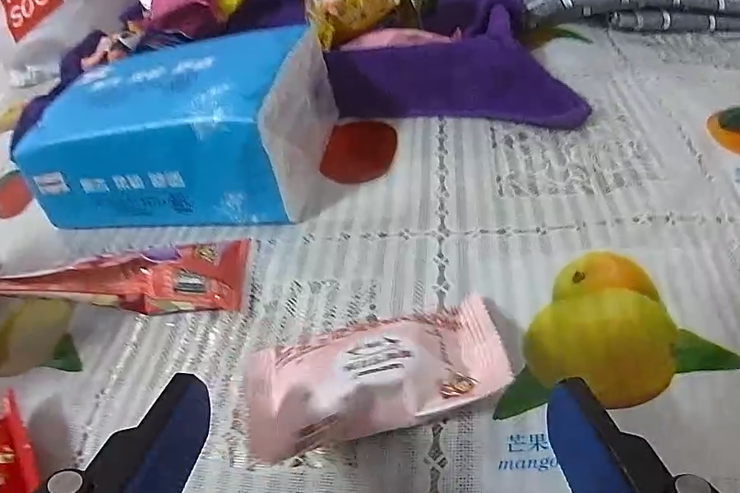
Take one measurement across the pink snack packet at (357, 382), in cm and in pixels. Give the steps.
True span ≈ 8.5 cm
Edge pixels: (241, 412), (505, 345)
Span in pixels = √((505 - 241)² + (412 - 345)²) = 272 px
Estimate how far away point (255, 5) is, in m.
0.414
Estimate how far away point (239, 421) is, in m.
0.151
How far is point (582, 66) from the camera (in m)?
0.275
